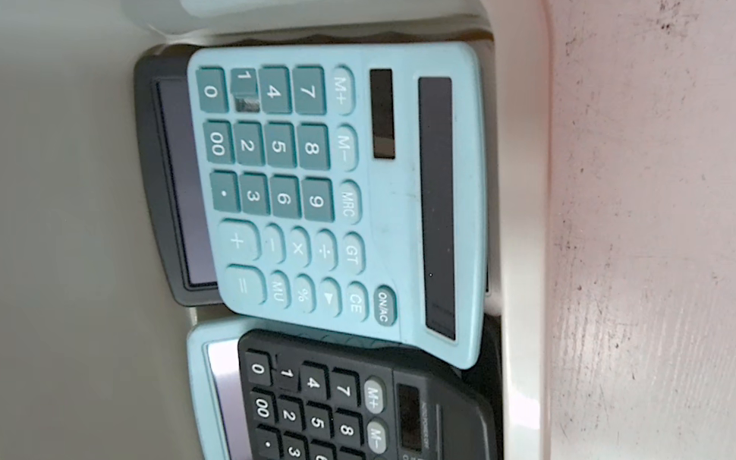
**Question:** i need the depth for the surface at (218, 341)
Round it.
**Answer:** 29 centimeters

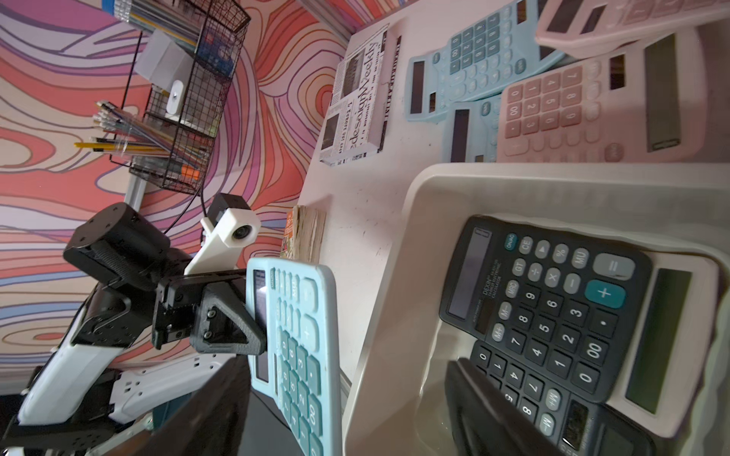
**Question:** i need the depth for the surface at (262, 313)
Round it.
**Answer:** 24 centimeters

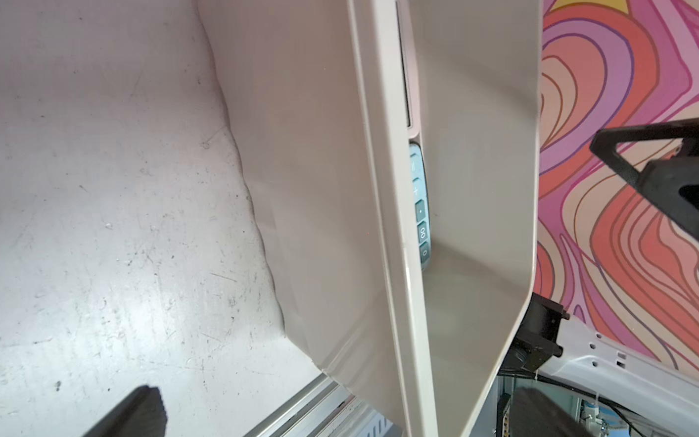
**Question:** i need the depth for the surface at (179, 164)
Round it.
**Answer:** 20 centimeters

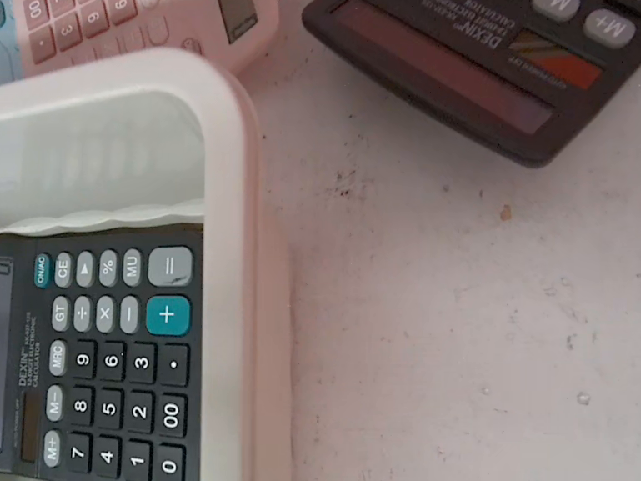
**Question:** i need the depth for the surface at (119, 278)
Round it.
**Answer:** 26 centimeters

